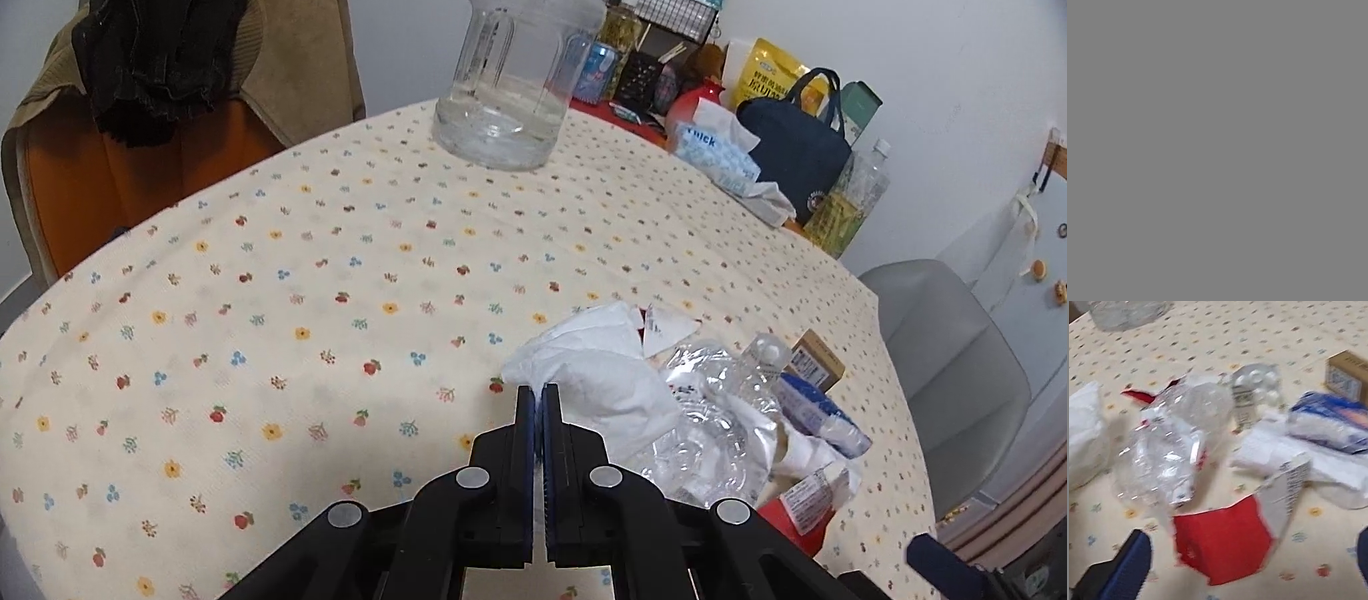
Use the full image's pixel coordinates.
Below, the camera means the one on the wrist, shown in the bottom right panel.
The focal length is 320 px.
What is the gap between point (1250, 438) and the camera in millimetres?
198

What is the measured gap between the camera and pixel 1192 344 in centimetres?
35.2

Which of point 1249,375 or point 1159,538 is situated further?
point 1249,375

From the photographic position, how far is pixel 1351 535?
17.5 centimetres

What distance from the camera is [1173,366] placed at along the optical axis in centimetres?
32.6

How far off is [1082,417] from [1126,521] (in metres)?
0.07

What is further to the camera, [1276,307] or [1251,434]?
[1276,307]

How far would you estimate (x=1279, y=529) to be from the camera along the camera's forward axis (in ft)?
0.56

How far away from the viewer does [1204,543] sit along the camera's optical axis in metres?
0.16

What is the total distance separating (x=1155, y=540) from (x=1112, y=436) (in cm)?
11.0

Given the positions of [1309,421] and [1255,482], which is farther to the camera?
[1255,482]

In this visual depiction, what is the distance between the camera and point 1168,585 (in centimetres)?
16.9

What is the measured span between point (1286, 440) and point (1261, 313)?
0.27 m

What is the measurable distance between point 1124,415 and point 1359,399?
201 mm

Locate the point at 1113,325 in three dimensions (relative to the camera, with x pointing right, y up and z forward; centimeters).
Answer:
(-15.0, 17.2, 41.0)

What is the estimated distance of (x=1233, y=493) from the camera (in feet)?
0.68

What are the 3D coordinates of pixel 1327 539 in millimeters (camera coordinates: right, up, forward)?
(63, -53, 176)
